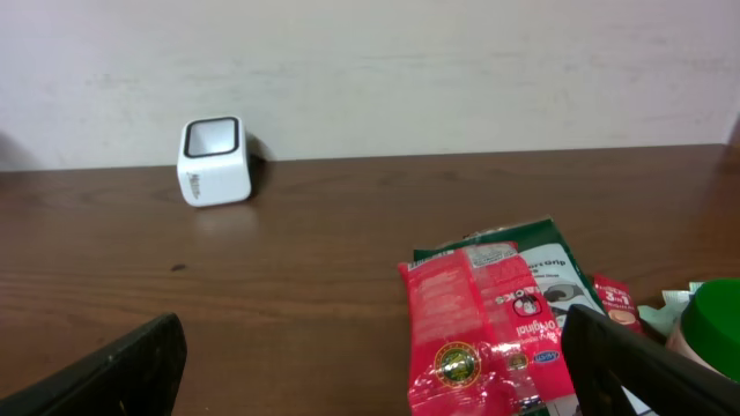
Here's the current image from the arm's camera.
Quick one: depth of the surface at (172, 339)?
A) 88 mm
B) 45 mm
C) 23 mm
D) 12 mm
A)

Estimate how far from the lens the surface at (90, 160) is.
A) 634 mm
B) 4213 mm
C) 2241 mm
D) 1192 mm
A)

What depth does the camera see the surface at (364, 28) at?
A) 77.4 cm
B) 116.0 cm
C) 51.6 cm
C)

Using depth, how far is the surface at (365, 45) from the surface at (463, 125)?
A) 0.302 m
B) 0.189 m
B)

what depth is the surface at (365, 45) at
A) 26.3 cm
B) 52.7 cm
B)

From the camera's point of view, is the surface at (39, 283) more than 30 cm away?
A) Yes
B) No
A)

